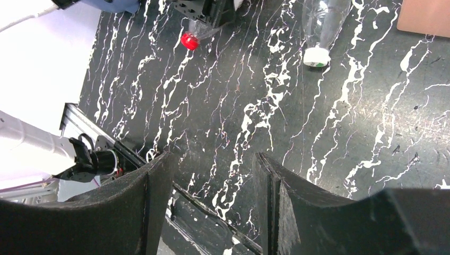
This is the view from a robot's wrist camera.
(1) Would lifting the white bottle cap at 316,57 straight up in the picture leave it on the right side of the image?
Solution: yes
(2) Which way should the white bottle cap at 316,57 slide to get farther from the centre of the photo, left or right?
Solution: right
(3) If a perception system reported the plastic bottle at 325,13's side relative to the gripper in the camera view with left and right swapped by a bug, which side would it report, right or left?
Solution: left
